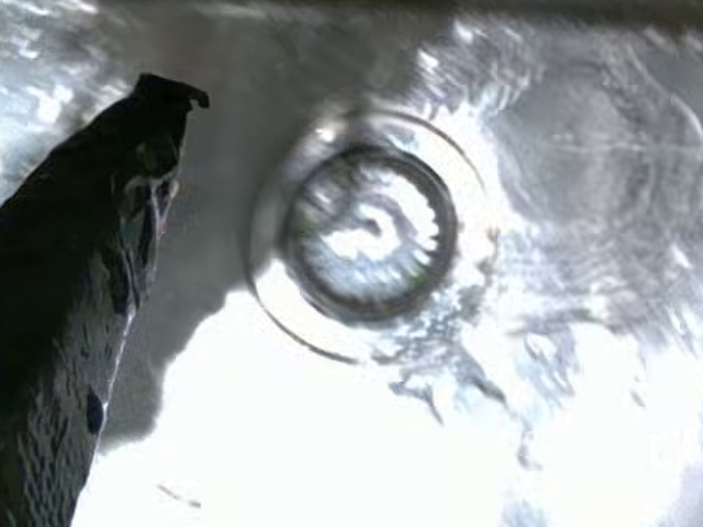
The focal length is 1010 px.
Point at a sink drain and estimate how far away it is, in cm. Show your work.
Position in the image: (366, 237)
Edges: (303, 342), (444, 136)
Span in pixels = √((444 - 303)² + (342 - 136)²) = 250 px
Actual span ≈ 11.6 cm
Distance from the camera = focal length · actual span / span in pixels = 1010 · 11.6 / 250 = 46.9 cm
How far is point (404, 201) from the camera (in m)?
0.470
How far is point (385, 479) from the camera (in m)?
0.478
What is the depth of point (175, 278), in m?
0.453
